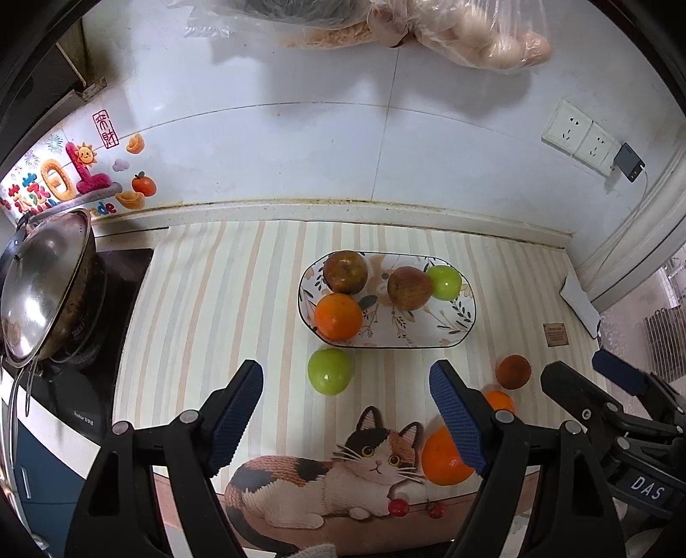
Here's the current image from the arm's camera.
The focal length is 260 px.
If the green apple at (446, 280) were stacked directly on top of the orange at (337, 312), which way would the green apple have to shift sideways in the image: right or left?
left

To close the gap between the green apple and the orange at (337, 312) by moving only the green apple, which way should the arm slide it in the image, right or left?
left

